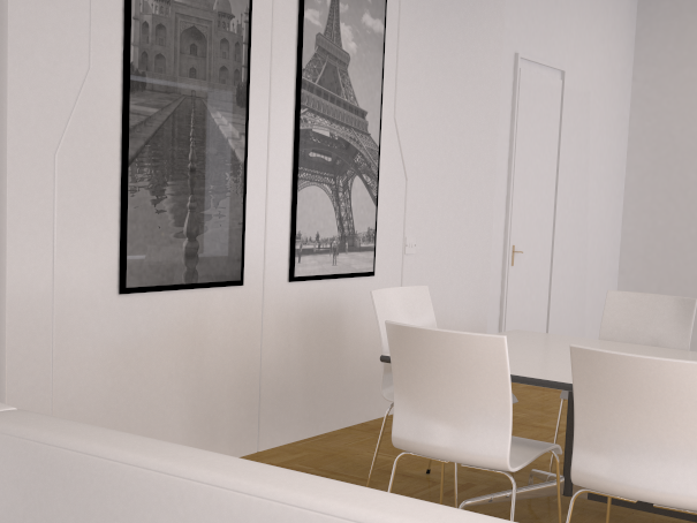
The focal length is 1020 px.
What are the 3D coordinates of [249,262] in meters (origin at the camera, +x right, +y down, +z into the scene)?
(-0.49, 0.00, 5.15)

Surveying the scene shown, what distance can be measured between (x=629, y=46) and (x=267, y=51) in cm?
535

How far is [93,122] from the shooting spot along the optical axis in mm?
4321

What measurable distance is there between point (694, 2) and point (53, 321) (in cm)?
711

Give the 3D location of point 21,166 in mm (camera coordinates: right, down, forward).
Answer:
(-1251, -362, 4058)

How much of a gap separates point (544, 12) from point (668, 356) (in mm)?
4315

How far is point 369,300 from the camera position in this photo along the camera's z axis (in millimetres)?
6029

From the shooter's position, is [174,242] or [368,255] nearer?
[174,242]

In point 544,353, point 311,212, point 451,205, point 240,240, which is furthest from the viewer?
point 451,205

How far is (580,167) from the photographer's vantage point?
8.77m

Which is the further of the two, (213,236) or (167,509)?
(213,236)

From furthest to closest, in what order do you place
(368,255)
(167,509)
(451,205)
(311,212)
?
(451,205) → (368,255) → (311,212) → (167,509)

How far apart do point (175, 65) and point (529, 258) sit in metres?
4.14

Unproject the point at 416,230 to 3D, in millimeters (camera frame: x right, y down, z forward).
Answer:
(427, -190, 6389)

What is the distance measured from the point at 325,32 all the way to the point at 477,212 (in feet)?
6.66

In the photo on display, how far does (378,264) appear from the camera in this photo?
608 centimetres

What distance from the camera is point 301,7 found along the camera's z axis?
532 centimetres

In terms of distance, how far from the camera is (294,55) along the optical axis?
5.32 metres

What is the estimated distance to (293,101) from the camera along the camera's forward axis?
5.34 metres

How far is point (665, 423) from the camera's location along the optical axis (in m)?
3.02

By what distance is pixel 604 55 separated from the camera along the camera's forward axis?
8.99 m

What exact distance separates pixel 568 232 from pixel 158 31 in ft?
16.4

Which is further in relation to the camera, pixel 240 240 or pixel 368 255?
pixel 368 255
